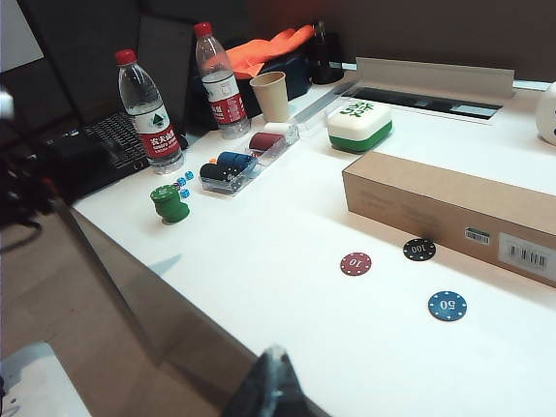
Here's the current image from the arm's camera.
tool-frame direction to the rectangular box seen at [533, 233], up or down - Down.
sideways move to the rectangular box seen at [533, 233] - Right by 0.22m.
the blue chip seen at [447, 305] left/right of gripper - Right.
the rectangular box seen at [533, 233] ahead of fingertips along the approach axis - 0.29m.
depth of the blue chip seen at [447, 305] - 0.46m.
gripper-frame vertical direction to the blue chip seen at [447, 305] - Down.
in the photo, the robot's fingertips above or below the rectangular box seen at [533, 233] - Below.
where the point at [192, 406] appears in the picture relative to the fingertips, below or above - Below.
